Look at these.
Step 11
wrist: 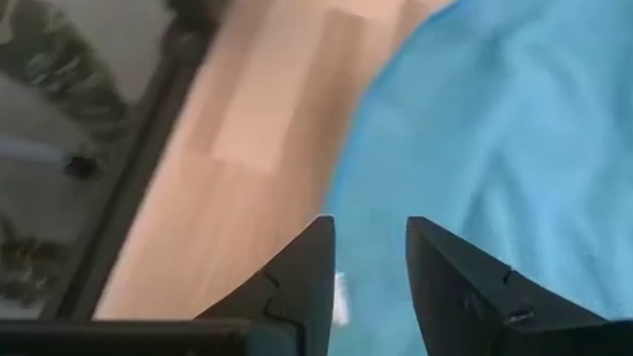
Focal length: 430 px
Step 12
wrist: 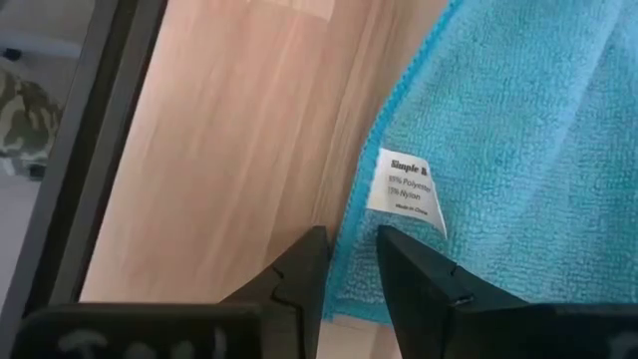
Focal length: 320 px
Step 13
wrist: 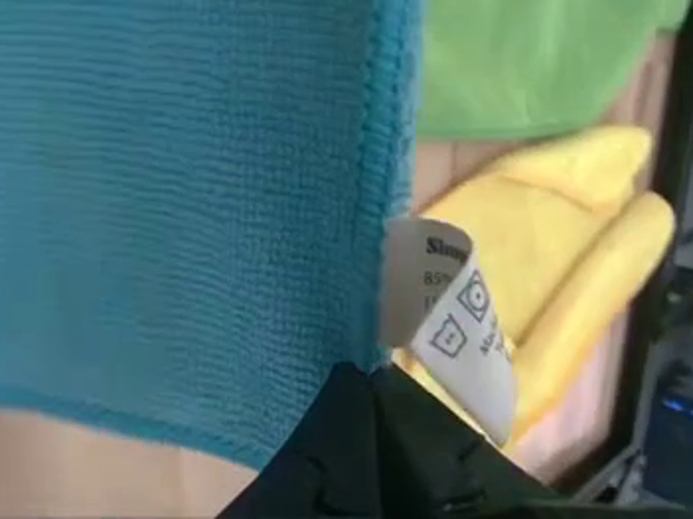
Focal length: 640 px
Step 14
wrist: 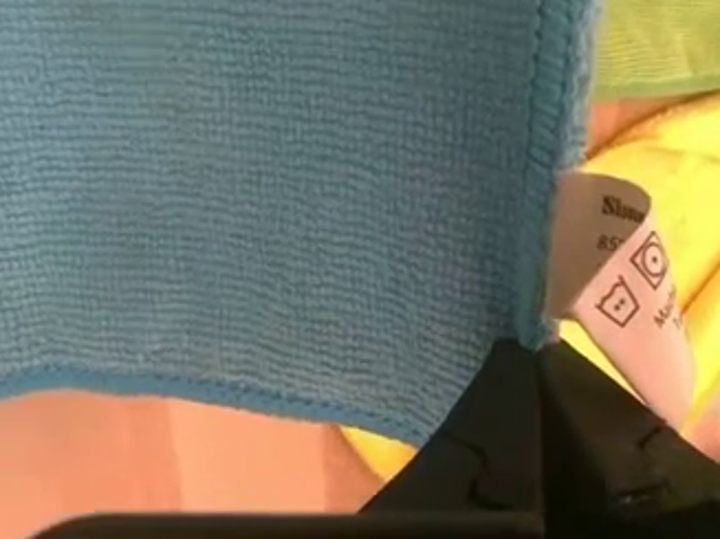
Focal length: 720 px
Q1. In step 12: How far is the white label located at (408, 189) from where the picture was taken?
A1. 9.6 cm

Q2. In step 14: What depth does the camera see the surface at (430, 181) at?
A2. 12.3 cm

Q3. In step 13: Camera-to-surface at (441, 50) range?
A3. 28.1 cm

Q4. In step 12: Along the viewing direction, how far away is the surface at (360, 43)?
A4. 9.8 cm

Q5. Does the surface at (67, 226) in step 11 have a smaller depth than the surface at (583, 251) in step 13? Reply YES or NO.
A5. NO

